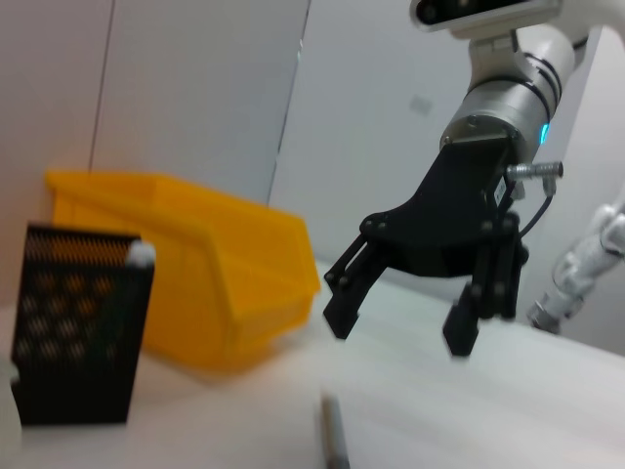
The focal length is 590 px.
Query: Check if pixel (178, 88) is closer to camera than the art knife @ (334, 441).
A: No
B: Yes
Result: A: No
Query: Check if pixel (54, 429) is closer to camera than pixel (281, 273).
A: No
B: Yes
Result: B: Yes
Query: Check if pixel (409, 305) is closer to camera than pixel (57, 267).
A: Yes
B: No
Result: B: No
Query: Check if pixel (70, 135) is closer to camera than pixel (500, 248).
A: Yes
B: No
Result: B: No
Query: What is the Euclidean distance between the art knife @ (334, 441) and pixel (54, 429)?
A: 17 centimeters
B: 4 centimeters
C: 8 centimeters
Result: A: 17 centimeters
